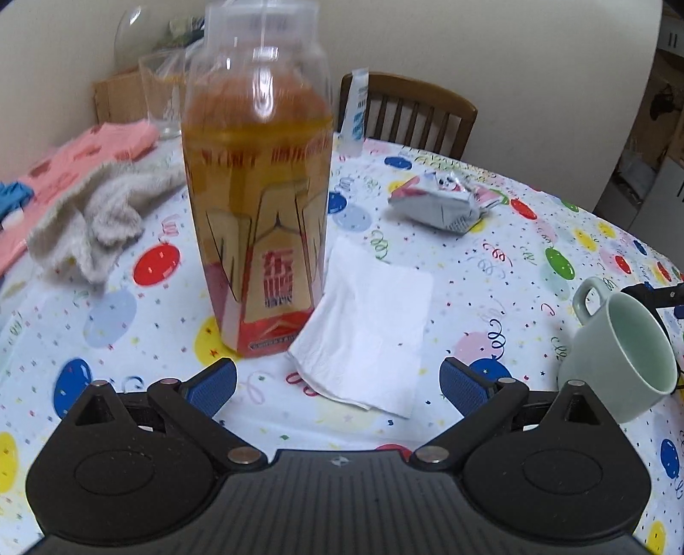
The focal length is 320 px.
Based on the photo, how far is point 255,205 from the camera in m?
0.118

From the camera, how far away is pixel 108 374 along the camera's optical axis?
0.542 feet

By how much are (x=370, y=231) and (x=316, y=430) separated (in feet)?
0.623

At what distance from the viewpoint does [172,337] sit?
0.194m

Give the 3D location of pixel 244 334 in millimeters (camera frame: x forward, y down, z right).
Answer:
(171, 27, -53)

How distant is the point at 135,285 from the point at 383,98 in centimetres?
100.6

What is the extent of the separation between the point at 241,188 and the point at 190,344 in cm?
12.7

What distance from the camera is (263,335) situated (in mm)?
178

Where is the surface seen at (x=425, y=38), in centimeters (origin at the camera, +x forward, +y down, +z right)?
(77.2, -78.9, 27.3)

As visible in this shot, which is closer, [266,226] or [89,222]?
[266,226]

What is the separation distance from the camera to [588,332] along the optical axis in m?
0.168

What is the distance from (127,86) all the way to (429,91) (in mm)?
856

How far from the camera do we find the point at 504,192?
1.336 feet

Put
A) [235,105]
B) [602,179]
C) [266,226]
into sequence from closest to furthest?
[235,105] < [266,226] < [602,179]

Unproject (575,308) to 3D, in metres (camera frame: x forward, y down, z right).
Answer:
(0.210, 0.019, 0.193)

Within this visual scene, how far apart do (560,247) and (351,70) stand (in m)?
0.905

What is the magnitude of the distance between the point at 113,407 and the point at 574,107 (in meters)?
1.352

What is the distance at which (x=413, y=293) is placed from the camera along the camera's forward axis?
0.804ft

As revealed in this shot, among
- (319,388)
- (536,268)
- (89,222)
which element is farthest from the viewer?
(536,268)

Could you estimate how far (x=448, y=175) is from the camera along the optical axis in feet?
1.044

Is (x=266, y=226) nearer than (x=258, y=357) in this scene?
Yes

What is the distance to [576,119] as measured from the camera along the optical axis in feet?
2.704
